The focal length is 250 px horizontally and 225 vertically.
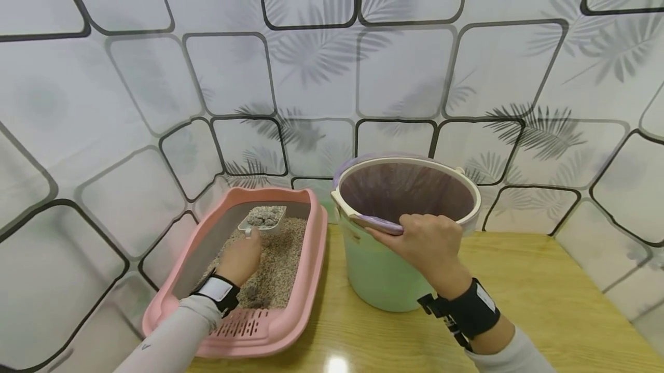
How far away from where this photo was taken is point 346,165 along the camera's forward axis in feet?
1.722

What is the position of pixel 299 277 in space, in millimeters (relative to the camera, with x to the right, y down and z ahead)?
(-65, 210, 512)

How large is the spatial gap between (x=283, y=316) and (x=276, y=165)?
430 mm

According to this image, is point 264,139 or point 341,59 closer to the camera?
point 341,59

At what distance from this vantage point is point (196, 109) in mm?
624

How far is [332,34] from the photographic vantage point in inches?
19.91

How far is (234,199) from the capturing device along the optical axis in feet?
2.332

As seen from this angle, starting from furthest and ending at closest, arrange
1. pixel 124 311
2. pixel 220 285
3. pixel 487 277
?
pixel 487 277, pixel 124 311, pixel 220 285

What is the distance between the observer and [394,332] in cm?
51.6

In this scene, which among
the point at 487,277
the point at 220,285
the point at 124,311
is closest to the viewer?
the point at 220,285

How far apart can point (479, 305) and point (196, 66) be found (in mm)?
726

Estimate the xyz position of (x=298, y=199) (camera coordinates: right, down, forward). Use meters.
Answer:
(-0.094, 0.042, 0.726)

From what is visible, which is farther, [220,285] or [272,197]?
[272,197]

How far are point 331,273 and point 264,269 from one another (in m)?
0.177

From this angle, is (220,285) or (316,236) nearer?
(220,285)

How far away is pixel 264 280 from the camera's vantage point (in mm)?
628

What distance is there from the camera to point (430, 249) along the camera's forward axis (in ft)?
1.100

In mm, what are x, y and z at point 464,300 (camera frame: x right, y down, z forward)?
(175, 167, 327)

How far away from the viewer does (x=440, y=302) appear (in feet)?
1.126

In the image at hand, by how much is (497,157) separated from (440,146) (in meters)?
0.143

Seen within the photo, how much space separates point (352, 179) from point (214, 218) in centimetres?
40.8

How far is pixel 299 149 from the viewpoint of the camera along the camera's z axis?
0.678 metres

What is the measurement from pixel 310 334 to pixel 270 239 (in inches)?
11.88
